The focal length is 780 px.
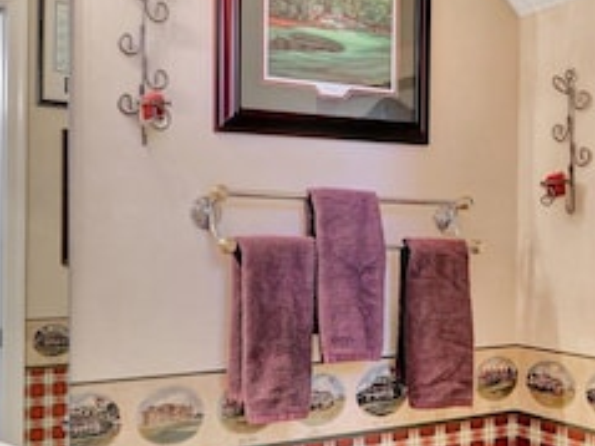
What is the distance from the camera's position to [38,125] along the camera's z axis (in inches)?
55.5

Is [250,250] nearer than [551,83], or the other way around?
[250,250]

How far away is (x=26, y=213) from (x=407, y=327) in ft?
2.84

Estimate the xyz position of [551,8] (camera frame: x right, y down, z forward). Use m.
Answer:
(0.61, -0.52, 1.99)

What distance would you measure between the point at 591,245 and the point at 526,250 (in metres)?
0.18

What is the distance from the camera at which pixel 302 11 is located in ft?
5.60

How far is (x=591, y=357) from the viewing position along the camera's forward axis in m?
1.86

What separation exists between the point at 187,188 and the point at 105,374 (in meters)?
0.40

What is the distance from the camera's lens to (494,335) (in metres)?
2.00

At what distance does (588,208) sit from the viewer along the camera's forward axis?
6.16 ft

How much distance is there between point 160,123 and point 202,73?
15 centimetres

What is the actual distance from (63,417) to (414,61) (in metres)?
1.12

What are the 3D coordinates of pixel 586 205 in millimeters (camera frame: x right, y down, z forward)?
(666, -38, 1883)

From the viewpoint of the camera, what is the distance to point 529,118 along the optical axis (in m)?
2.03

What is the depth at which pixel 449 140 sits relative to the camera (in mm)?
1923

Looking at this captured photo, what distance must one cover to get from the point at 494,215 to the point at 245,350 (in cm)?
80

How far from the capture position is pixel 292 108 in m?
1.68

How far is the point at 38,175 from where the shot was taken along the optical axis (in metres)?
1.41

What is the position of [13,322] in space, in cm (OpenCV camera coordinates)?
(-52, 18, 138)
